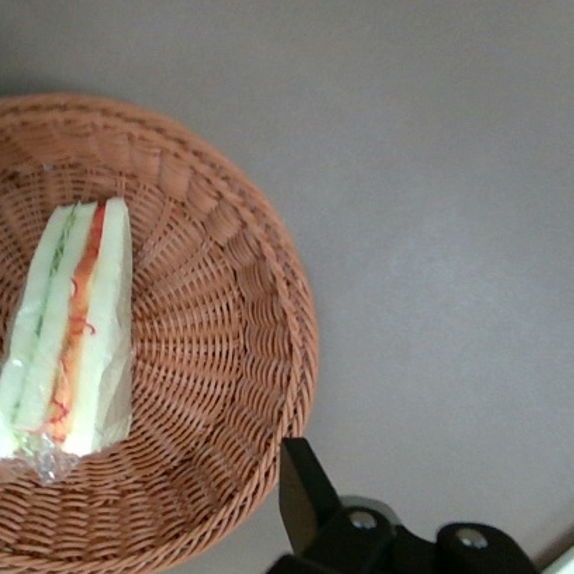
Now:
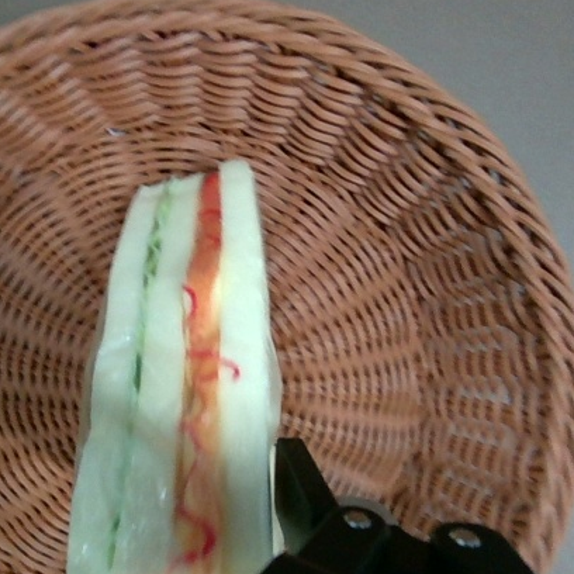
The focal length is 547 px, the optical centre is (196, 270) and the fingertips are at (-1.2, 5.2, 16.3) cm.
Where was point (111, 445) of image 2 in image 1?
[20, 365]
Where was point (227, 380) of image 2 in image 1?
[87, 335]
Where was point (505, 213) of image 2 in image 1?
[270, 254]
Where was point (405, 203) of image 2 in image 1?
[228, 235]
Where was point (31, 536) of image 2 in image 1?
out of view
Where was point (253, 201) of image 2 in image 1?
[123, 229]
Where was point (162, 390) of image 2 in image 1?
[51, 337]
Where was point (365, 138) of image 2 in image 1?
[200, 193]
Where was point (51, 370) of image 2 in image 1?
out of view
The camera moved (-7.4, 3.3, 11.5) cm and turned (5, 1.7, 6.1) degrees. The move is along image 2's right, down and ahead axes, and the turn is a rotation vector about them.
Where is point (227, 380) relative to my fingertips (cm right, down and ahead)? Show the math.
In image 1: (87, 335)
Lens distortion: small
With the camera's turn undone = (87, 335) rotated by (-5, -1.7, -6.1) degrees = (79, 397)
Shift in x = 79 - 227 = -148 px
Pixels from centre = 79 - 196 = -117 px
Depth = (focal length · move right - pixels from centre · move ahead) / shift = (547 · (-7.4) - (-117) · 11.5) / (-148) = (-4047.8 - (-1345.5)) / (-148) = -2702.3 / (-148) = 18.3 cm
Right of the camera = (x - centre x) · depth / focal length = (227 - 196) · 18.3 / 547 = 1.0 cm
Down from the camera = (y - centre y) · depth / focal length = (380 - 270) · 18.3 / 547 = 3.7 cm
From the fingertips = (right, down, depth) - fingertips = (1.0, 3.7, 18.3) - (-1.2, 5.2, 16.3) = (2.2, -1.5, 2.0) cm
Between the fingers? no
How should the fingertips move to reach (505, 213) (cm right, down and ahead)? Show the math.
In image 1: (270, 254)
Lens distortion: small
With the camera's turn undone = (270, 254) rotated by (-5, -1.7, -6.1) degrees = (254, 295)
Shift in x = 254 - 505 = -251 px
Pixels from centre = 254 - 196 = 58 px
Depth = (focal length · move right - pixels from centre · move ahead) / shift = (547 · (-7.4) - 58 · 11.5) / (-251) = (-4047.8 - 667) / (-251) = -4714.8 / (-251) = 18.8 cm
Right of the camera = (x - centre x) · depth / focal length = (505 - 196) · 18.8 / 547 = 10.6 cm
Down from the camera = (y - centre y) · depth / focal length = (213 - 270) · 18.8 / 547 = -2.0 cm
From the fingertips = (right, down, depth) - fingertips = (10.6, -2.0, 18.8) - (-1.2, 5.2, 16.3) = (11.8, -7.2, 2.5) cm
Between the fingers? no
